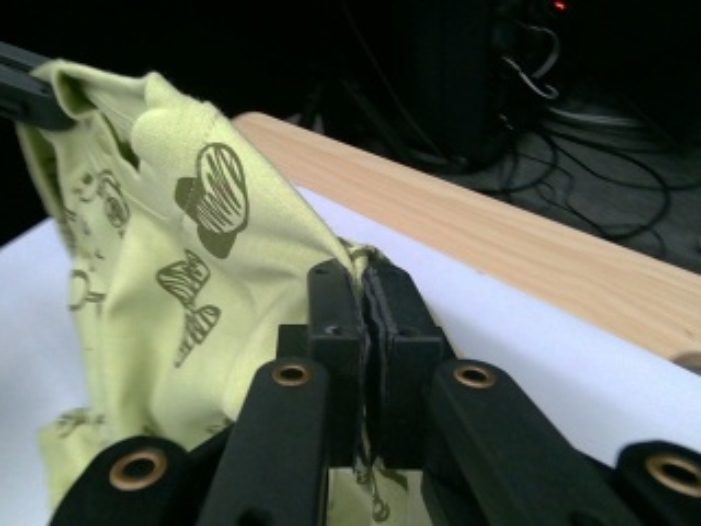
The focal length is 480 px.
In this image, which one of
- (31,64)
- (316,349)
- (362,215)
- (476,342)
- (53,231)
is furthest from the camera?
(53,231)

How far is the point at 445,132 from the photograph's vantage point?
1.403 m

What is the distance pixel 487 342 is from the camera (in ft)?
1.043

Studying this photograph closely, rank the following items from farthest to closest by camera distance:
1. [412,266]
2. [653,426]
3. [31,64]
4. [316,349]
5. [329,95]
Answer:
[329,95]
[412,266]
[653,426]
[31,64]
[316,349]

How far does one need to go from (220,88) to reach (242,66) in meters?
0.082

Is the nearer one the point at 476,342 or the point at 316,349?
the point at 316,349

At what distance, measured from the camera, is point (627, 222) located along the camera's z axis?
1.292m

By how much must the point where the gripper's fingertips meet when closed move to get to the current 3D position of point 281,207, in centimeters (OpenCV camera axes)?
(-1.7, -2.4, 1.8)

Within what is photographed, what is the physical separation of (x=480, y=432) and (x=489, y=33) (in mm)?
1293

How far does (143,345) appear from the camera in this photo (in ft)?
0.631

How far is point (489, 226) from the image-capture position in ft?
1.370

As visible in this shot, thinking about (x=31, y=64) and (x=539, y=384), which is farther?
(x=539, y=384)

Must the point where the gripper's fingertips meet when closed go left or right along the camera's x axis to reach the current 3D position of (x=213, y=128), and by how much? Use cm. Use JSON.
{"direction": "left", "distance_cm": 4.1}

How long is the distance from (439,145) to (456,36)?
329 millimetres

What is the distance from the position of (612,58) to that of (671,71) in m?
0.216

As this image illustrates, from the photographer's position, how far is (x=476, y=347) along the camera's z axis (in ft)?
1.038

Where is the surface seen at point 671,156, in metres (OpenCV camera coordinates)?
(0.899, -0.299, 1.424)

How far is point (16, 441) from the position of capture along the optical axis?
307mm

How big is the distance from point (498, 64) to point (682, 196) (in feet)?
1.933

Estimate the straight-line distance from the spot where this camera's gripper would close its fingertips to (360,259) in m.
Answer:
0.014

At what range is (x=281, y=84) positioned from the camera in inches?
49.75

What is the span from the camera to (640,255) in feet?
1.237

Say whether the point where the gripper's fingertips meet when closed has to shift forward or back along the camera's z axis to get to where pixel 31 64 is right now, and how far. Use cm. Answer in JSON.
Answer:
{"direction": "forward", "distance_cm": 9.5}

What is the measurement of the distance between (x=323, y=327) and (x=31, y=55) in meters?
0.230

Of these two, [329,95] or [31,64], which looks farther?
[329,95]

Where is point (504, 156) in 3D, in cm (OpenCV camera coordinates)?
(47.7, -33.1, 153.1)

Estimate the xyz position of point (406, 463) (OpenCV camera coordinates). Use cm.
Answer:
(0.9, 3.4, 8.2)
